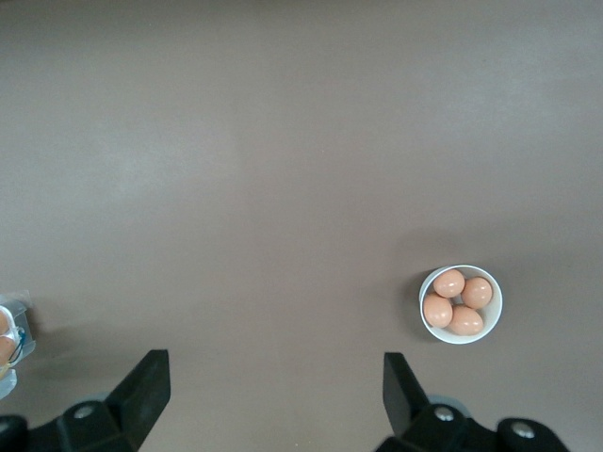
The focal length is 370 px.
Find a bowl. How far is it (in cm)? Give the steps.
Pixel: (491, 311)
Edges: (461, 265), (461, 344)
Apparent size = 344 - 265 = 79 px
Actual size: about 11.5 cm
Depth = focal length * actual size / apparent size = 370 * 11.5 / 79 = 53.9 cm
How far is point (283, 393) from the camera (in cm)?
59.3
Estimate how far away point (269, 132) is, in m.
0.540
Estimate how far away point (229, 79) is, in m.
0.531
